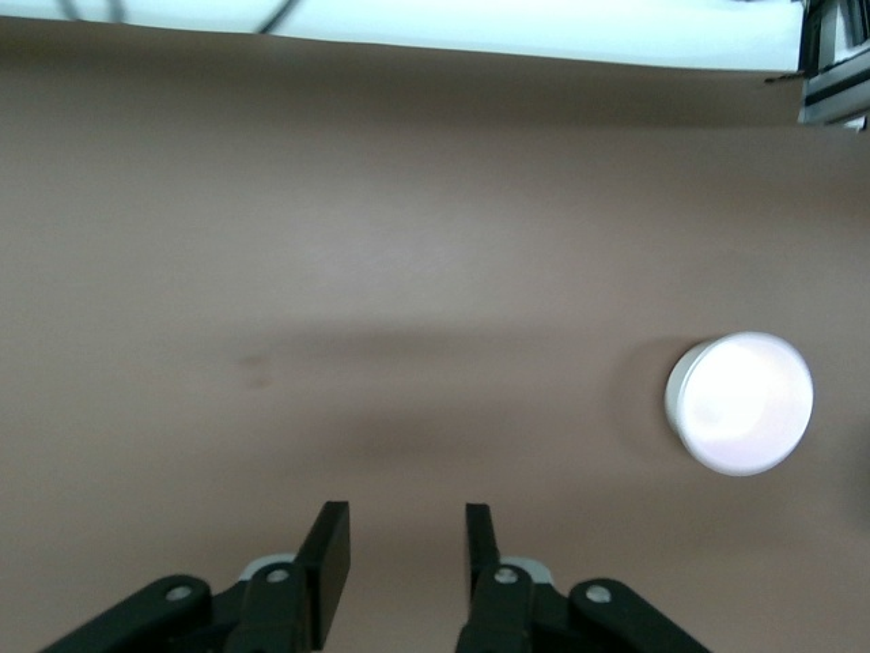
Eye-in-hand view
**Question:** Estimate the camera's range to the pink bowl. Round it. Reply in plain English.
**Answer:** The pink bowl sits about 0.49 m away.

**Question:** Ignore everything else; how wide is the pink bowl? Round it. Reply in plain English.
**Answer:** Somewhere near 0.13 m.

